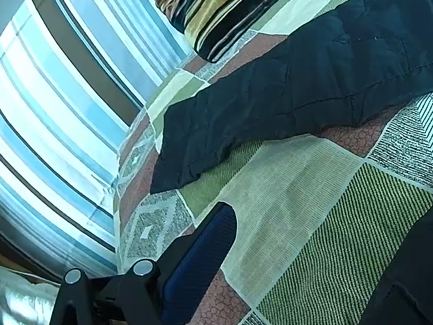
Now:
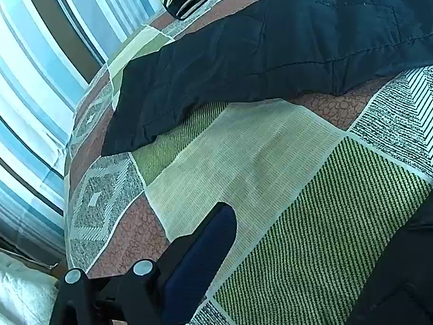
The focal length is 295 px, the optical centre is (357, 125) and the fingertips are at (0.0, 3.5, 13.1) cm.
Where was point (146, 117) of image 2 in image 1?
[190, 157]
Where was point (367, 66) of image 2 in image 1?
[380, 97]
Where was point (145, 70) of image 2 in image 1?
[185, 114]
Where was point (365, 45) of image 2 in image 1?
[378, 77]
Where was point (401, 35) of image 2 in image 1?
[409, 65]
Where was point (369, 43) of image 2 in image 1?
[381, 75]
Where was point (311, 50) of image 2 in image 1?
[331, 87]
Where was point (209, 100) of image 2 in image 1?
[245, 139]
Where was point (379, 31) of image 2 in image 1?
[389, 63]
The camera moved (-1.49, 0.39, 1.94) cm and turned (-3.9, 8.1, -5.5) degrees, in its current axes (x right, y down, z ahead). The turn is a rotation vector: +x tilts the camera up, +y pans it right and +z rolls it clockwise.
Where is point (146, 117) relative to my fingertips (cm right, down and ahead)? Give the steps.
Same point in image 1: (190, 157)
Lens distortion: too large to triangulate
Depth by eye ≈ 20.2 cm
Right of the camera ≈ -17.7 cm
Down from the camera ≈ -0.6 cm
From the fingertips = (right, down, depth) - fingertips = (-17.7, -0.6, 20.2) - (0.0, 3.5, 13.1) = (-17.7, -4.1, 7.1) cm
Between the fingers? no
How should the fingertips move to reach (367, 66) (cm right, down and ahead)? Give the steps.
Same point in image 1: (380, 97)
Lens distortion: small
Without the rotation = (380, 97) rotated by (3.9, -8.1, 5.5) degrees = (342, 77)
Disparity in x = 342 - 367 = -25 px
Pixels from centre = 342 - 357 = -15 px
Depth = (focal length · move right - pixels from centre · move ahead) / disparity = (295 · (-1.49) - (-15) · 1.94) / (-25) = (-439.55 - (-29.1)) / (-25) = -410.45 / (-25) = 16.4 cm
Right of the camera = (x - centre x) · depth / focal length = (367 - 357) · 16.4 / 295 = 0.6 cm
Down from the camera = (y - centre y) · depth / focal length = (66 - 125) · 16.4 / 295 = -3.3 cm
From the fingertips = (right, down, depth) - fingertips = (0.6, -3.3, 16.4) - (0.0, 3.5, 13.1) = (0.6, -6.8, 3.3) cm
Between the fingers? no
